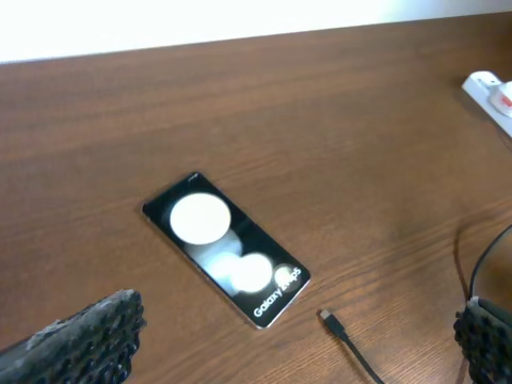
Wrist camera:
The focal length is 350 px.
1. What's the phone's width? Tell me briefly.
About 6.7 cm.
2. Report the longest visible dimension of the phone. Answer in a sentence.
I'd guess 16.4 cm.
3. what is distance of the phone to the camera
Tell me briefly.
Looks like 32.4 cm.
